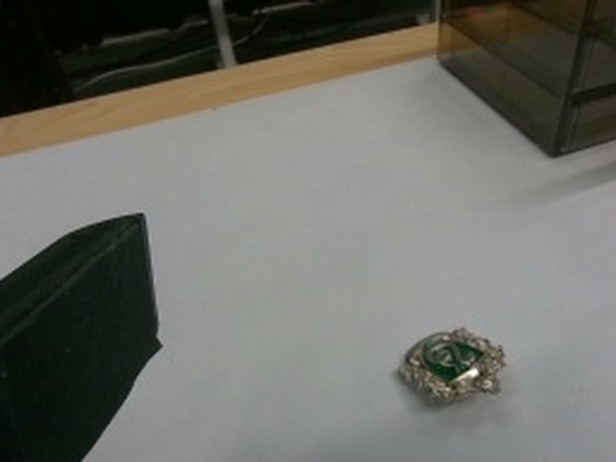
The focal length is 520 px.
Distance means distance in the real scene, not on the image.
| the spot at x=363, y=372 to the spot at x=334, y=250 dist | 67 millimetres |
| depth of the spot at x=212, y=13 | 1583 millimetres |
| the spot at x=65, y=214 camera distance | 293 millimetres |
| sensor-to-spot at x=473, y=228 distance | 247 millimetres |
| the spot at x=185, y=84 distance from viewpoint | 426 millimetres |
